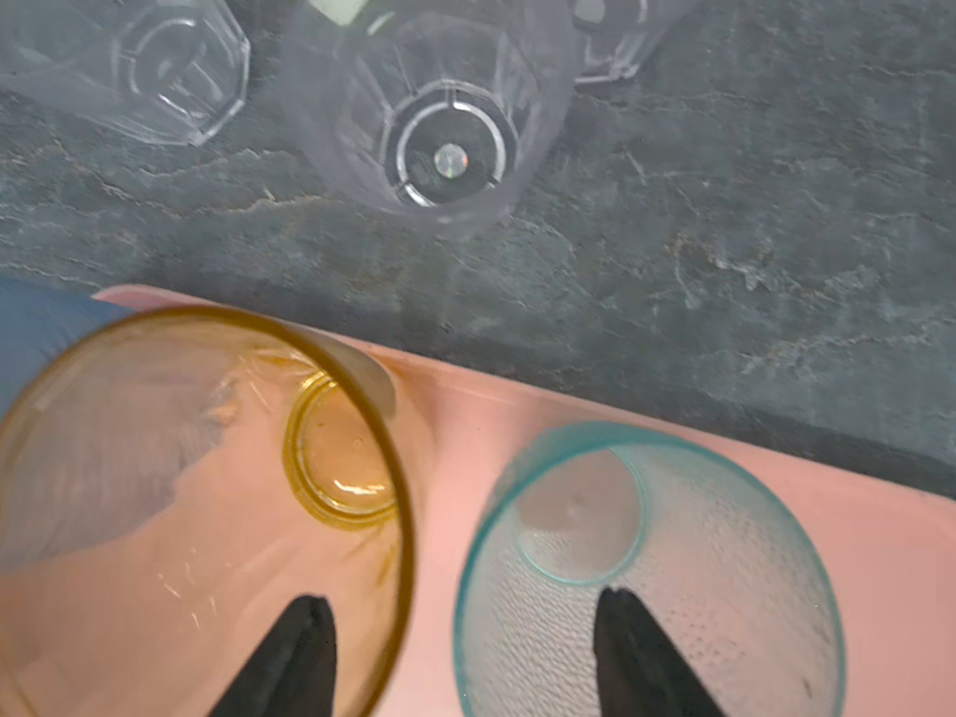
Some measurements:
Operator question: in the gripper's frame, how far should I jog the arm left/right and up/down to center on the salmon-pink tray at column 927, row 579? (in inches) right 7.0 in, then down 4.2 in
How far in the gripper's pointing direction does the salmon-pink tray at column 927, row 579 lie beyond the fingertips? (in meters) about 0.089 m
